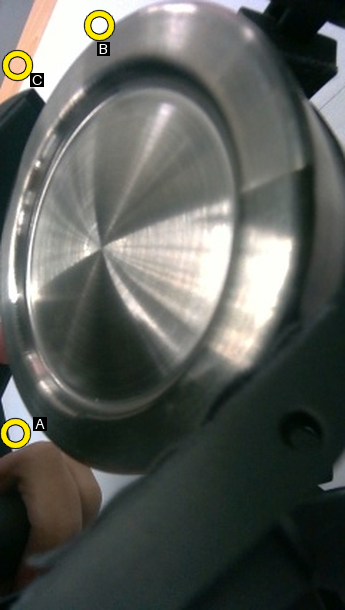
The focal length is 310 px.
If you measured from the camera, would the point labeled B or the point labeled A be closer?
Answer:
the point labeled B
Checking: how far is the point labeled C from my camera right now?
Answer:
40.7 centimetres
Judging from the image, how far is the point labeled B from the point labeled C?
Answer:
19.9 centimetres
